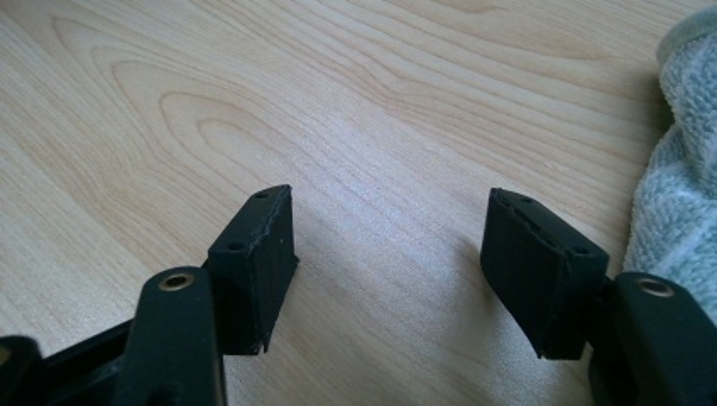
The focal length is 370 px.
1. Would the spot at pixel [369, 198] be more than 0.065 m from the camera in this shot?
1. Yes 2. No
1
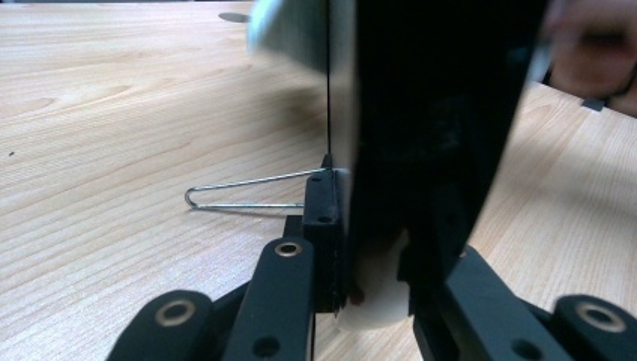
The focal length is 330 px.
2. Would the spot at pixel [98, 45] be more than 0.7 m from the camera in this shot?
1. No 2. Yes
1
